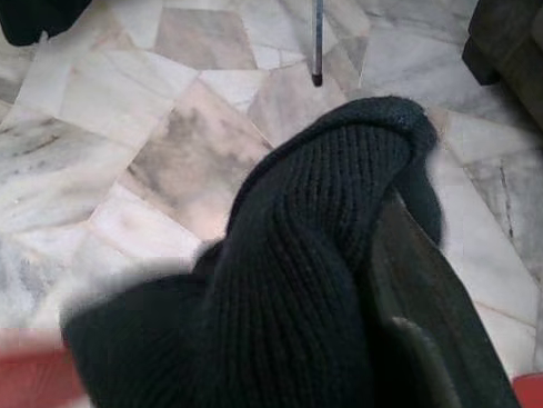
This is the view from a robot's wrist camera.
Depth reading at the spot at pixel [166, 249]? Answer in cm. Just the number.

90.4

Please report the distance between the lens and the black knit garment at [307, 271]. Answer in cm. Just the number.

5.7

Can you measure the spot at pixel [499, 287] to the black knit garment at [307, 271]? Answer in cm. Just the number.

102.8

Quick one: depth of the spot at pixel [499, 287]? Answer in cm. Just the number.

95.7

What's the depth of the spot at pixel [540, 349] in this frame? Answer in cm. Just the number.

90.9

